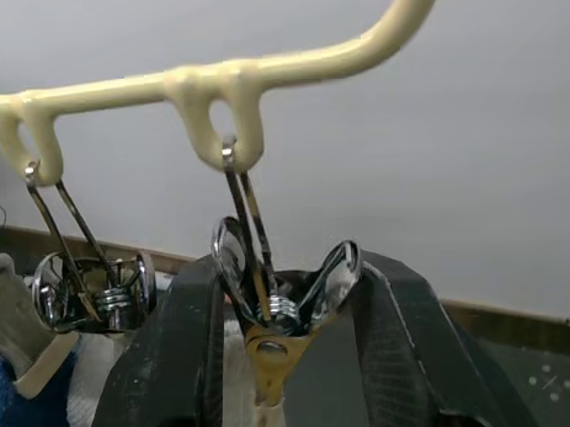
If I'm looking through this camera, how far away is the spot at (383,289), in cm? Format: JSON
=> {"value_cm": 8.4}
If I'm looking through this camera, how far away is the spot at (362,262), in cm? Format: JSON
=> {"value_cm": 9.2}
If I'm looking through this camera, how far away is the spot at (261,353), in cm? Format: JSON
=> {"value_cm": 11.3}
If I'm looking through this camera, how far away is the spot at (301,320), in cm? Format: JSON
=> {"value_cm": 10.2}
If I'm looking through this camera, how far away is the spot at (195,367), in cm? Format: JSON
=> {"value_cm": 6.5}
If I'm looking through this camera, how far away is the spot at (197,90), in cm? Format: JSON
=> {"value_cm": 8.7}
